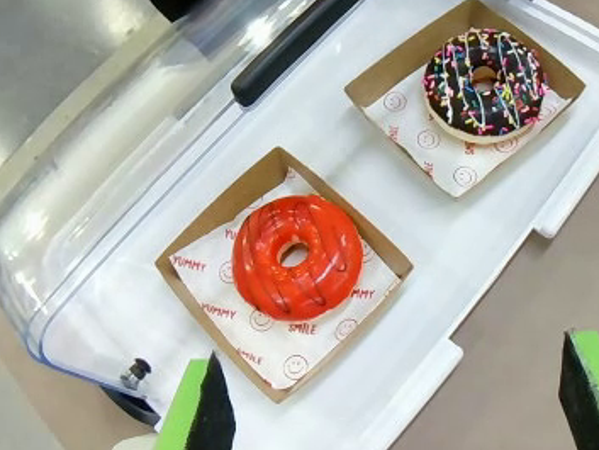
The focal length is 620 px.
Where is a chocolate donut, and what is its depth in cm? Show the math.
Position in the image: (487, 55)
Endpoints: (436, 51), (535, 120)
Apparent size = sqrt((535 - 436)**2 + (120 - 51)**2) = 121 px
Actual size ~ 9.3 cm
Depth = focal length * actual size / apparent size = 620 * 9.3 / 121 = 47.7 cm
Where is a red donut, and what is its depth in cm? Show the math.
Position in the image: (306, 289)
Endpoints: (233, 258), (362, 258)
Apparent size = 362 - 233 = 129 px
Actual size ~ 9.0 cm
Depth = focal length * actual size / apparent size = 620 * 9.0 / 129 = 43.3 cm
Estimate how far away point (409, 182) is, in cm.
45.8
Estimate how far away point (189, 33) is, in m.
0.325
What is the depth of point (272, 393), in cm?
38.4
